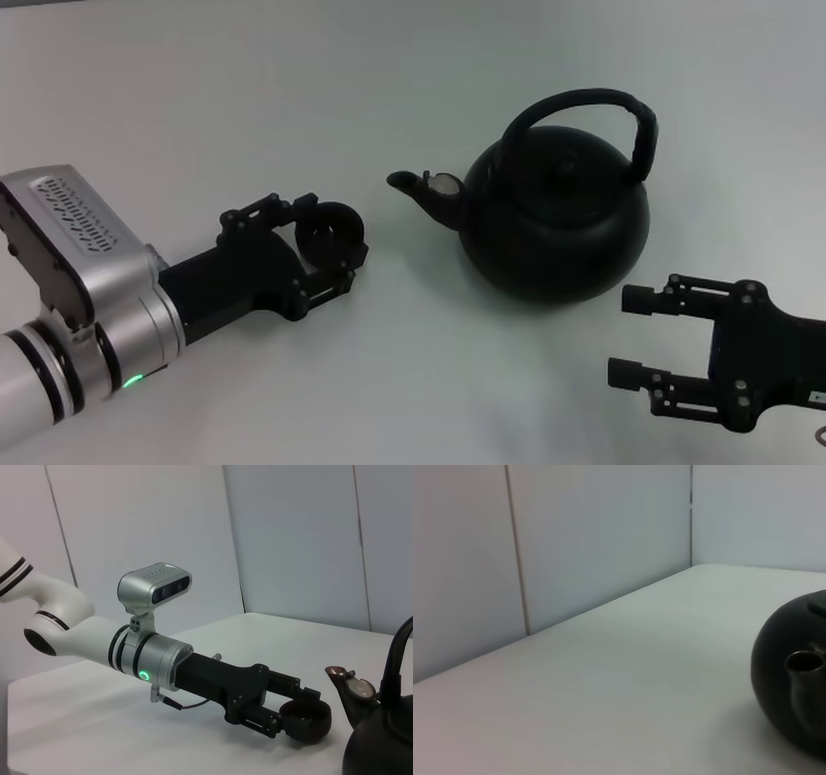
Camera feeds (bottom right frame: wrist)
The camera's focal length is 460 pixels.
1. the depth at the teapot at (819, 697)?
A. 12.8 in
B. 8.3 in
B.
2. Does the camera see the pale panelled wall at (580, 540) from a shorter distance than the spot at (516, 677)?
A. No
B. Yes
A.
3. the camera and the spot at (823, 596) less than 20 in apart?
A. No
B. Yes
B.
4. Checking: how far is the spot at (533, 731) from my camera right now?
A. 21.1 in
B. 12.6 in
B.
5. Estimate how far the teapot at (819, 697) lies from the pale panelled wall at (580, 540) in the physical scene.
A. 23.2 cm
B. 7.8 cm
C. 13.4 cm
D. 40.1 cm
D.
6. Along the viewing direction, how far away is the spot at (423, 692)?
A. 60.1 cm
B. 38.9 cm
B.
